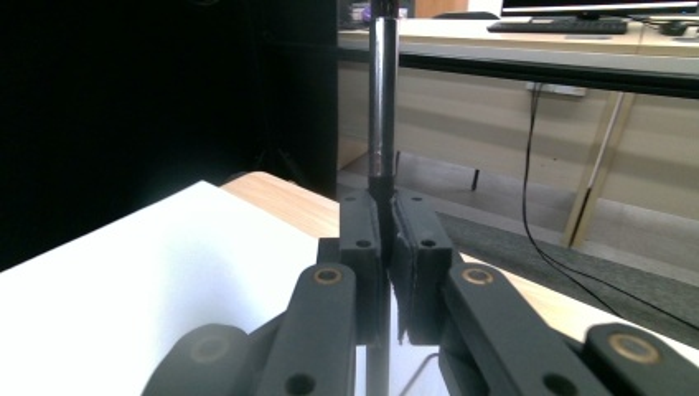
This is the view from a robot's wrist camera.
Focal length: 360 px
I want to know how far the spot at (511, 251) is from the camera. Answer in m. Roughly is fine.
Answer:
It's roughly 1.40 m from the lens.
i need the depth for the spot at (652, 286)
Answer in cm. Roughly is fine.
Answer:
It's roughly 121 cm from the lens.
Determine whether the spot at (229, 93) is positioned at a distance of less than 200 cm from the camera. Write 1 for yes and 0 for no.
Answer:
1
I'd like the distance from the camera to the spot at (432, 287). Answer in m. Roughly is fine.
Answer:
Somewhere near 0.08 m.
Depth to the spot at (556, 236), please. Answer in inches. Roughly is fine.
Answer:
Its depth is about 57 in.
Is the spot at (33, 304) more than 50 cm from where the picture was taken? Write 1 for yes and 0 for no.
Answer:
0
